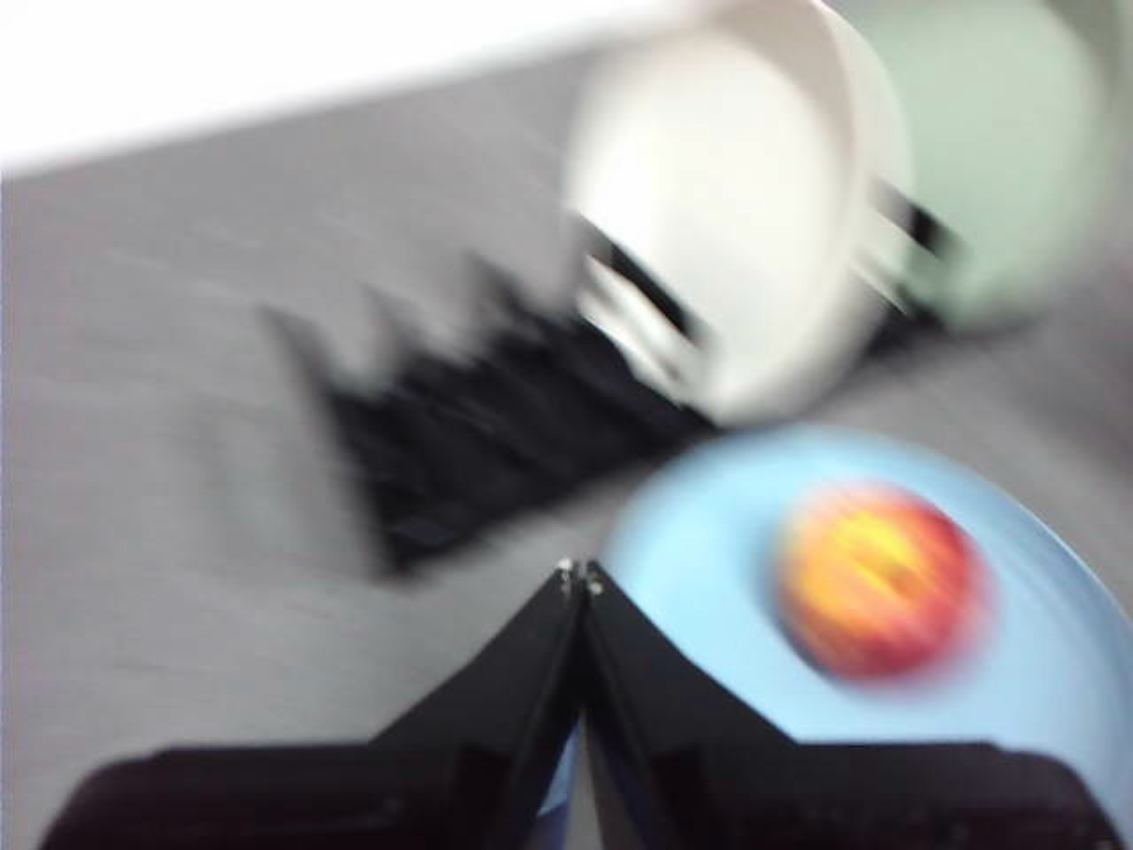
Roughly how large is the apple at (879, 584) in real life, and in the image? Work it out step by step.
Real size ≈ 7.1 cm
Endpoints: (879, 487), (879, 680)
Size in pixels = 680 - 487 = 193 px
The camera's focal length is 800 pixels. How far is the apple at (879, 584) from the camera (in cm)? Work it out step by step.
Depth = focal length · real size / size in pixels = 800 · 7.1 / 193 = 29.4 cm
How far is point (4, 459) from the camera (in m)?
0.43
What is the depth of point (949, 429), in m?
0.42
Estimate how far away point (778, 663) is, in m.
0.33
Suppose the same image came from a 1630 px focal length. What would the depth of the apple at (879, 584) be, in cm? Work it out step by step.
Depth = focal length · real size / size in pixels = 1630 · 7.1 / 193 = 60.0 cm
